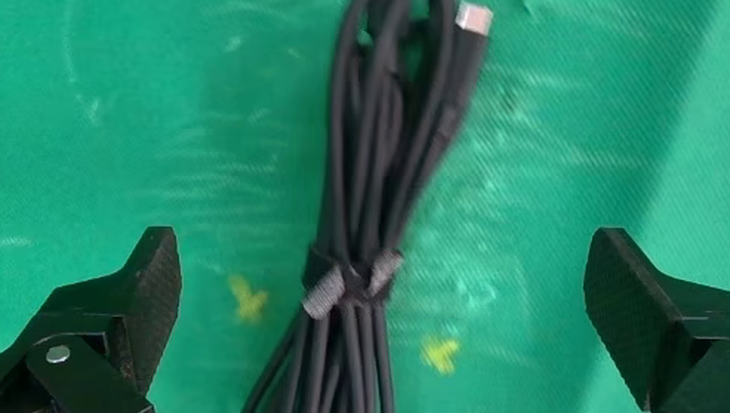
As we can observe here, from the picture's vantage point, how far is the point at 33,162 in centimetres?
21.3

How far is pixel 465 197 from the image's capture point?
20.4 cm

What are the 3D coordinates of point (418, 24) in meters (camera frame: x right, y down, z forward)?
(0.015, -0.052, 0.184)

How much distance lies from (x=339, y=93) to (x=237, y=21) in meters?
0.047

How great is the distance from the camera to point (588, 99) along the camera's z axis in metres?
0.196

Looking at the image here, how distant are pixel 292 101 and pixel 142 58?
50mm

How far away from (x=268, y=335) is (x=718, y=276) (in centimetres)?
14.6

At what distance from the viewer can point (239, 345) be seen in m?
0.220

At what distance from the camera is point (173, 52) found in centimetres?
20.3

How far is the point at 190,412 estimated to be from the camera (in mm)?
226

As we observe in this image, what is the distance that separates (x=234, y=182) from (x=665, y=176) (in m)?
0.135

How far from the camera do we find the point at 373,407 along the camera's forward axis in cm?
21.1

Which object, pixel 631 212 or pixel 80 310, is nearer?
pixel 80 310

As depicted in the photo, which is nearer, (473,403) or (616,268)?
(616,268)

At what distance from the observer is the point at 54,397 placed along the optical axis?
94 millimetres

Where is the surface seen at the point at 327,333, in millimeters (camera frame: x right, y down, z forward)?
(-11, 39, 196)

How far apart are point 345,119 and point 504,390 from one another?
105 mm

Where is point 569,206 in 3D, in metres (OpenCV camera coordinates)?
(0.064, 0.000, 0.202)

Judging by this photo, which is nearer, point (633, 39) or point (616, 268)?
point (616, 268)

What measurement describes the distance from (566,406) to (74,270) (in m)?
0.173

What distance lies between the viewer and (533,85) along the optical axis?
0.644 ft
